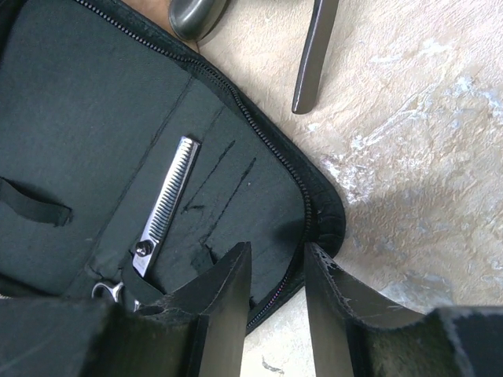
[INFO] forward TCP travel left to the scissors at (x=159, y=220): 3.5cm
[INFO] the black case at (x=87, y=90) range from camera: 16.2cm
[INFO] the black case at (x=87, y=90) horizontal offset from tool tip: left: 9.0cm
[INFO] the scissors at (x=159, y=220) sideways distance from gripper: left: 6.4cm
